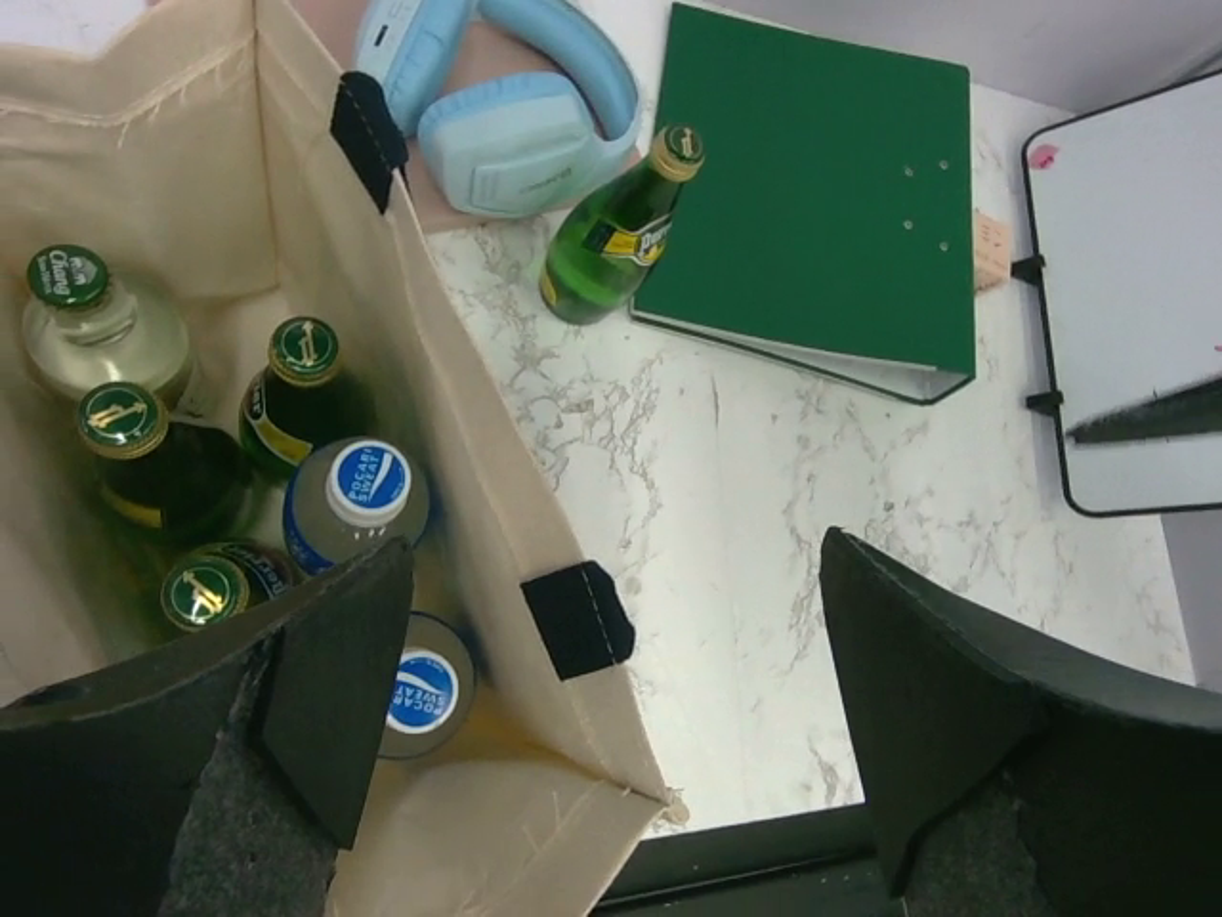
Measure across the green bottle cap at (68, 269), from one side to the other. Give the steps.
Real size ≈ 2.6 cm
Edge pixels: (68, 245), (68, 308)
Size in the image = 308 - 245 = 63 px
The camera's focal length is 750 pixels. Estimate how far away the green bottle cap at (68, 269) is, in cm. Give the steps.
Depth = focal length * real size / size in the image = 750 * 2.6 / 63 = 31.0 cm
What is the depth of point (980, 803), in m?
0.08
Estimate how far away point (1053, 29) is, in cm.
74.2
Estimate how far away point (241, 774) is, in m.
0.08
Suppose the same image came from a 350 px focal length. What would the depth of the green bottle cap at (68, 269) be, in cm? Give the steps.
Depth = focal length * real size / size in the image = 350 * 2.6 / 63 = 14.4 cm
